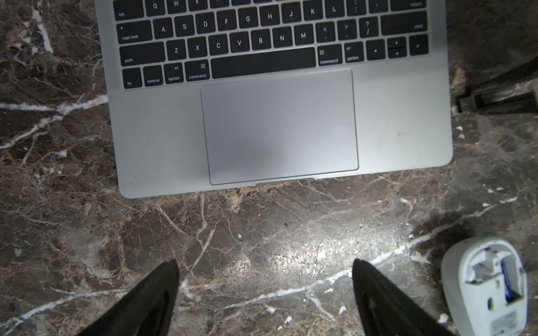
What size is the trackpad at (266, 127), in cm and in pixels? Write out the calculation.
Physical span ≈ 13.7 cm
Endpoints: (205, 134), (354, 119)
Apparent span = √((354 − 205)² + (134 − 119)²) = 150 px
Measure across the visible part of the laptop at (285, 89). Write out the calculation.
Physical span ≈ 30.4 cm
Endpoints: (108, 99), (448, 81)
Apparent span = √((448 − 108)² + (99 − 81)²) = 340 px
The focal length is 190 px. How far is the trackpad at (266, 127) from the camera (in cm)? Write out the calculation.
Distance from the camera = focal length × physical span ÷ apparent span = 190 × 13.7 ÷ 150 = 17.4 cm
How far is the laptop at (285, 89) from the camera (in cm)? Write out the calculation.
Distance from the camera = focal length × physical span ÷ apparent span = 190 × 30.4 ÷ 340 = 17.0 cm
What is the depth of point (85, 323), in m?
0.19
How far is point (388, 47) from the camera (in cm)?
16.5
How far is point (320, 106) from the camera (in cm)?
17.0
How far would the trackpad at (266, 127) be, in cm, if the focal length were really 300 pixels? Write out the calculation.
Distance from the camera = focal length × physical span ÷ apparent span = 300 × 13.7 ÷ 150 = 27.4 cm
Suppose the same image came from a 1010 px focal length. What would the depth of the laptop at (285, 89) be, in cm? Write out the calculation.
Distance from the camera = focal length × physical span ÷ apparent span = 1010 × 30.4 ÷ 340 = 90.3 cm
